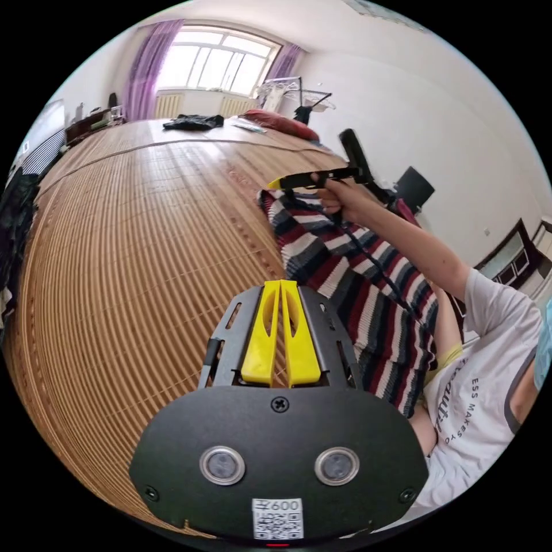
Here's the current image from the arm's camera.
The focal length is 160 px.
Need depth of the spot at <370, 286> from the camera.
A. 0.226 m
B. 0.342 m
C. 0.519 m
C
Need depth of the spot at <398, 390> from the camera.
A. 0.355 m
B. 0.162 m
A
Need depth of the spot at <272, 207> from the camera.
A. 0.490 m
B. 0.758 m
A
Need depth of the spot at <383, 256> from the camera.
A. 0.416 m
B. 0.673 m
B
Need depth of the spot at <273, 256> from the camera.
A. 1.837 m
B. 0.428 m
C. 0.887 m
B
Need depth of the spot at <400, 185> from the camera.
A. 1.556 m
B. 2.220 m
B
